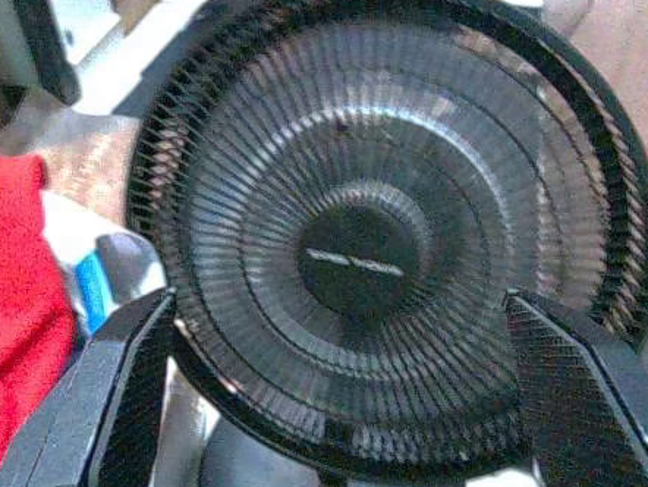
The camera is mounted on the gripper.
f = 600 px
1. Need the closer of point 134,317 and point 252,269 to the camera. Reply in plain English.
That would be point 134,317.
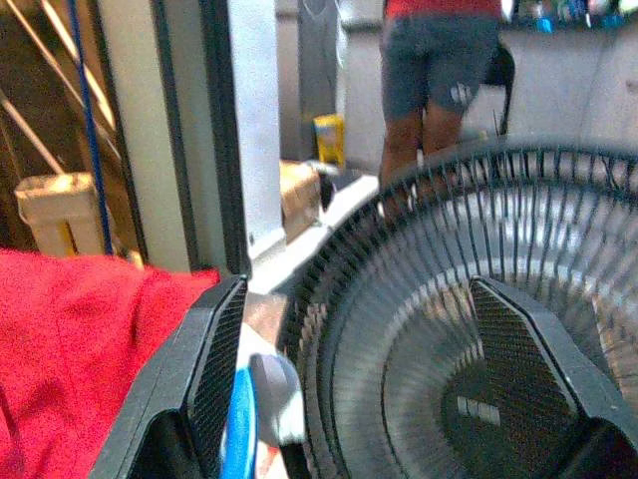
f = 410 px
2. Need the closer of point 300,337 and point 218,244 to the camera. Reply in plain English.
That would be point 300,337.
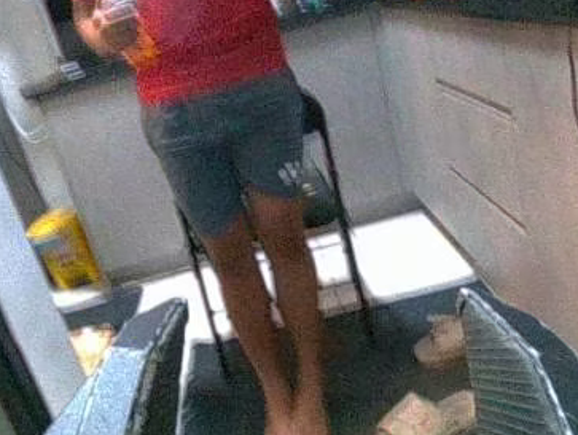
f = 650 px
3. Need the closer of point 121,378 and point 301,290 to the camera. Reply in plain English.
That would be point 121,378.
